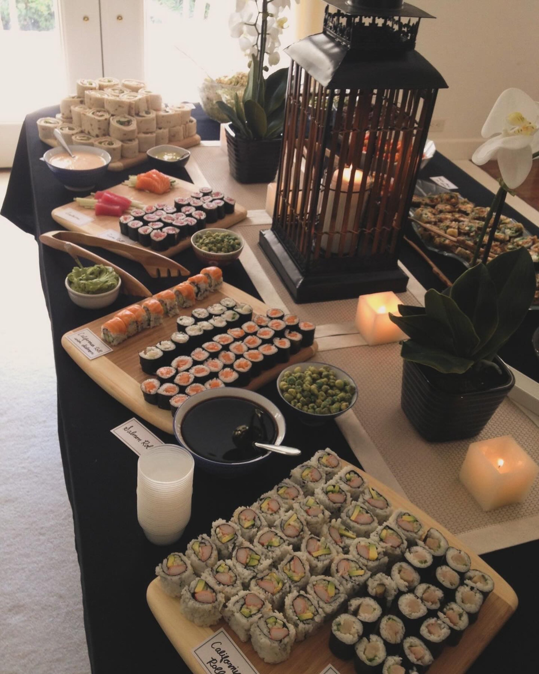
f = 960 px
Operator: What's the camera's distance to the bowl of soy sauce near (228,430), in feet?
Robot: 4.2 ft
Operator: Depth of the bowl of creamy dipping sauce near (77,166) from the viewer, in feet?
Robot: 6.0 ft
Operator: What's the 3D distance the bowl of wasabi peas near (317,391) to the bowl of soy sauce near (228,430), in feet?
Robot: 0.5 ft
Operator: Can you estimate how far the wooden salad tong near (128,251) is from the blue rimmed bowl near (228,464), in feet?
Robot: 1.7 ft
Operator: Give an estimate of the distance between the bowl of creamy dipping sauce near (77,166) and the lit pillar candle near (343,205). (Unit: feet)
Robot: 1.8 ft
